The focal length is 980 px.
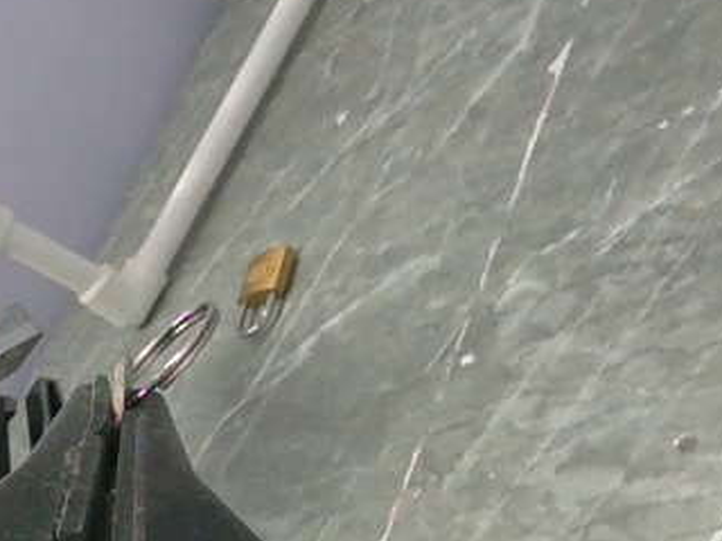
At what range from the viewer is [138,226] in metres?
0.825

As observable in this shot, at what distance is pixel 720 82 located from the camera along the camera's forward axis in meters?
0.415

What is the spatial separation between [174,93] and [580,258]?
61.9cm

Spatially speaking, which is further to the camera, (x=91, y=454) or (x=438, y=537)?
(x=438, y=537)

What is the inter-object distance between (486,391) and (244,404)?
173 mm

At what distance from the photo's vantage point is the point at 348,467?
447 mm

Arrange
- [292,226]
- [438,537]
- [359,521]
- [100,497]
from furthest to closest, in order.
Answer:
1. [292,226]
2. [359,521]
3. [438,537]
4. [100,497]

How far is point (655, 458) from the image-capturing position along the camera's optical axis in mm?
340

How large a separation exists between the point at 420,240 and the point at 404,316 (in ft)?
0.153

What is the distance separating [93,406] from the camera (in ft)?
0.422

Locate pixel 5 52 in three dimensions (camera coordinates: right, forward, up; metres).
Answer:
(-0.320, 0.845, 0.198)

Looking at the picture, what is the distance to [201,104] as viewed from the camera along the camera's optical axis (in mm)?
868

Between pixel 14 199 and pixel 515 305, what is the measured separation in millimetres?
562

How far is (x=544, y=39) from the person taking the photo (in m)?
0.522

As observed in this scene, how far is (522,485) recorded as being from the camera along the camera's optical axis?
1.220ft

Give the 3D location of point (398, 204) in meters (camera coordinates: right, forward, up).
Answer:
(0.017, 0.538, 0.035)

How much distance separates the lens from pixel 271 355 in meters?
0.548

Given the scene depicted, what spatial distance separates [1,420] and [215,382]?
0.155m

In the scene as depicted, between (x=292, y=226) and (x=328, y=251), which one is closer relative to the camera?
(x=328, y=251)

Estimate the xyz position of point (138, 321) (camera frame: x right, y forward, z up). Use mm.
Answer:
(-161, 690, -37)

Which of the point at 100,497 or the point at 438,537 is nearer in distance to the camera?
the point at 100,497

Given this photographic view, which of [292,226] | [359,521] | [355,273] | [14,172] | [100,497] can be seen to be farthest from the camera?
[14,172]

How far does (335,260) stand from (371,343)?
81mm
